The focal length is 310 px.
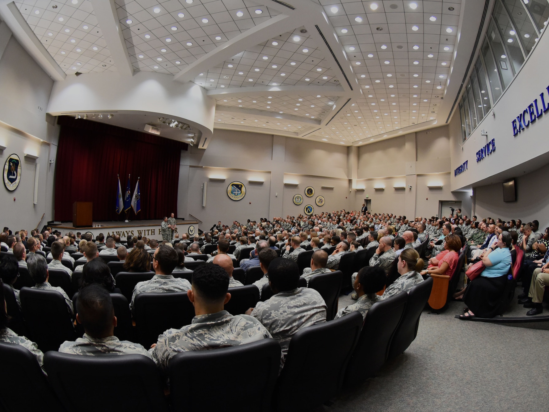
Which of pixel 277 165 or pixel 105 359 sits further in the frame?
pixel 277 165

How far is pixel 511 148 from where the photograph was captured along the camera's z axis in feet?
21.1

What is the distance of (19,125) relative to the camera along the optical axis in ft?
28.4

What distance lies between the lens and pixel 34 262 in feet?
7.80

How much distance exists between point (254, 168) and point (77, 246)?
39.3 feet

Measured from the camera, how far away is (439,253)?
431 centimetres

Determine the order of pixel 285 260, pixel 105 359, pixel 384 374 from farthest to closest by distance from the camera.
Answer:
1. pixel 384 374
2. pixel 285 260
3. pixel 105 359

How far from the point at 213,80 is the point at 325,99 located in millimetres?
4637

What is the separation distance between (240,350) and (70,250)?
5549 millimetres

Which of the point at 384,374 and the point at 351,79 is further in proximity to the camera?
the point at 351,79

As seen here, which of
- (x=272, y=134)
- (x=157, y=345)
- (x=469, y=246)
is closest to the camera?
(x=157, y=345)

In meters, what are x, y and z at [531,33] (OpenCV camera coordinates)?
(4.28, -2.88, 5.08)

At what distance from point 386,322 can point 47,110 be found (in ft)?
39.8

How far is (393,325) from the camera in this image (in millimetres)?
2145

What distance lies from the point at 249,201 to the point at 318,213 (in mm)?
4970

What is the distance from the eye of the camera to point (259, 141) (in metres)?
18.2

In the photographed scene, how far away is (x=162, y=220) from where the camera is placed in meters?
15.1

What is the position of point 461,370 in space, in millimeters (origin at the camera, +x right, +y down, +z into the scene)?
(1478, 1296, 2416)

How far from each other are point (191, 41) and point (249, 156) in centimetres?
958

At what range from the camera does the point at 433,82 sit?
1030 centimetres

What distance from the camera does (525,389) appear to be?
214 cm

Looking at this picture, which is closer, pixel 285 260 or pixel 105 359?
pixel 105 359

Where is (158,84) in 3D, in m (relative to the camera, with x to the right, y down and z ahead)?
(-3.83, -4.01, 10.25)
